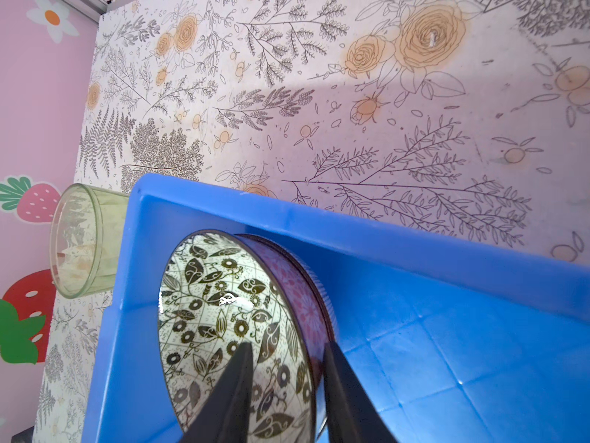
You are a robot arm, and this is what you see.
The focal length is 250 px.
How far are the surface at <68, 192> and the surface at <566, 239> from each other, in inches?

13.0 in

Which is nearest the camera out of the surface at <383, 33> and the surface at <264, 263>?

the surface at <264, 263>

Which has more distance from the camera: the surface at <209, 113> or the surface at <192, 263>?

the surface at <209, 113>

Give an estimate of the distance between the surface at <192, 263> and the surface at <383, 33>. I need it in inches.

7.8 in

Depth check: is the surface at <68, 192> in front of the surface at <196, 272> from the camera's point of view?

no

